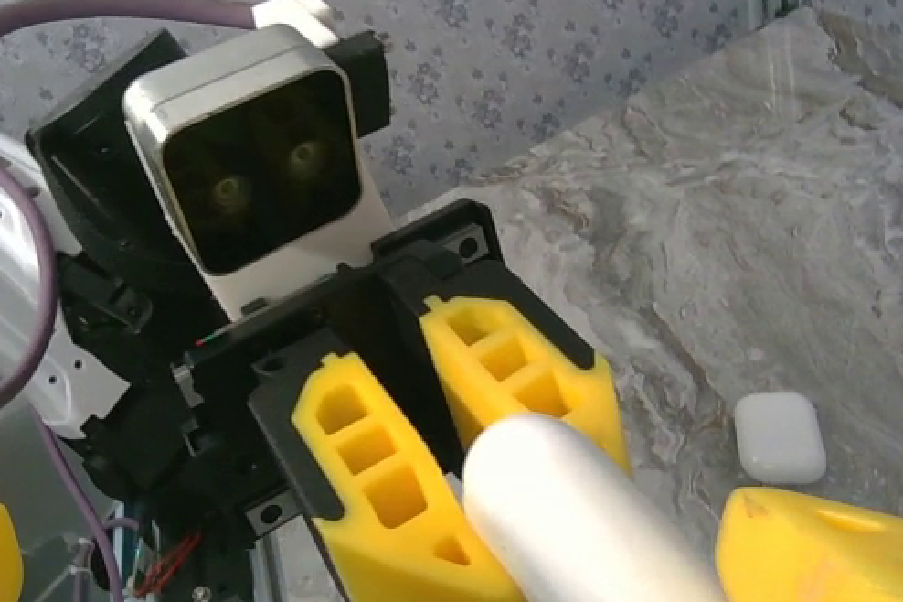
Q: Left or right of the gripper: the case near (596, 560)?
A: right
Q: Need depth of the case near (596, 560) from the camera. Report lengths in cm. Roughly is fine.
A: 10
